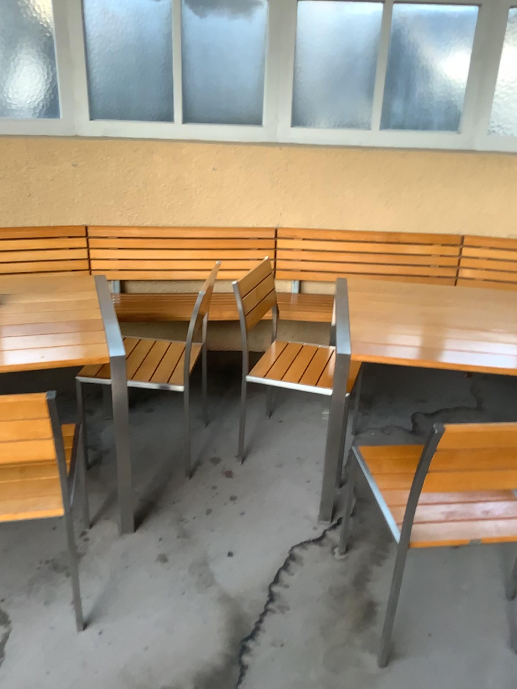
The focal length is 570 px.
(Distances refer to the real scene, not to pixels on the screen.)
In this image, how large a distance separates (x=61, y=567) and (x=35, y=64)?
2.56 meters

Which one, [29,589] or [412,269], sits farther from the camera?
[412,269]

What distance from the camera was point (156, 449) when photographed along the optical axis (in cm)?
263

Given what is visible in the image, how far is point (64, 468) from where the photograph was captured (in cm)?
188

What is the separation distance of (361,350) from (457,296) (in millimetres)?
816

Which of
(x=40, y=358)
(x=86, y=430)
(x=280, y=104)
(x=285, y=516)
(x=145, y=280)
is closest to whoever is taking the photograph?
(x=40, y=358)

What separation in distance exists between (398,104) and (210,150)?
112 centimetres

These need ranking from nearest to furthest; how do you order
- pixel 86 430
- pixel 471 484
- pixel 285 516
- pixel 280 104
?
pixel 471 484
pixel 285 516
pixel 86 430
pixel 280 104

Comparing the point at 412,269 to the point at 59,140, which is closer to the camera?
the point at 59,140

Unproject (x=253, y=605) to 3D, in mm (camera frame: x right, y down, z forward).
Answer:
(-14, 874, 1852)

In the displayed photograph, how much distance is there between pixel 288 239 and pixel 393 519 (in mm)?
2109

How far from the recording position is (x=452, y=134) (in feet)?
10.9

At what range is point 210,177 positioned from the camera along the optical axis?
329 cm

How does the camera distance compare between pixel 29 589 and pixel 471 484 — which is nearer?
pixel 471 484

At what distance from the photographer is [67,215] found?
3211mm

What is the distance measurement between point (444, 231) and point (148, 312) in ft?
5.87

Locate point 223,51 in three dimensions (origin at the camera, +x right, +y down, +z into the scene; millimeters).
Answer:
(-189, -1596, 3180)

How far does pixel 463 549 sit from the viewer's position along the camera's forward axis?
2.11m

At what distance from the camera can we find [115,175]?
10.5 feet

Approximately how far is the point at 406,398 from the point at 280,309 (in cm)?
88

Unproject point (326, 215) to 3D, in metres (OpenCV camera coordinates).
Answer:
(0.41, -0.72, 3.38)

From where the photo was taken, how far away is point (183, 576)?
6.41 ft

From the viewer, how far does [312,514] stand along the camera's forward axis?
7.46ft
